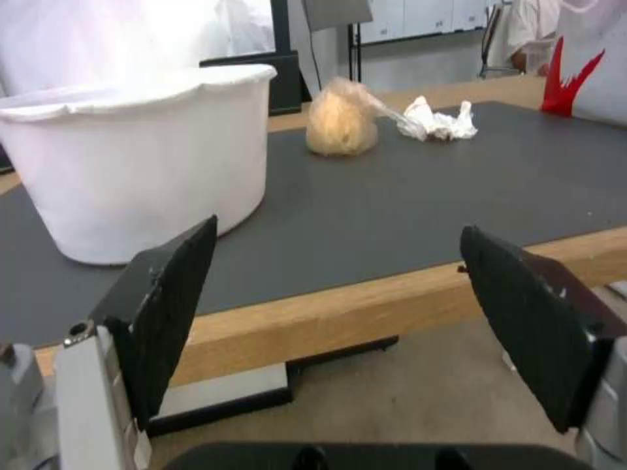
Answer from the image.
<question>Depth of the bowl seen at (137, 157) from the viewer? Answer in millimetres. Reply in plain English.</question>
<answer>The range from the camera to the bowl seen at (137, 157) is 198mm.</answer>
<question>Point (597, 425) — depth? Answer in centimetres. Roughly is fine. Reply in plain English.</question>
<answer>The distance from the camera to point (597, 425) is 7cm.</answer>
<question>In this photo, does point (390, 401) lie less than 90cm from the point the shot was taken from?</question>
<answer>no</answer>
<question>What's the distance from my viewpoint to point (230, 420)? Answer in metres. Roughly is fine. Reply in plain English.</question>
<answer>The z-distance from the camera to point (230, 420) is 1.08m.</answer>
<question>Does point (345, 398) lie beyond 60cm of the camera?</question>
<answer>yes</answer>
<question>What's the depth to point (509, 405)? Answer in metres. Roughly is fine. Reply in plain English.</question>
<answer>Measured from the camera, point (509, 405) is 1.05m away.</answer>
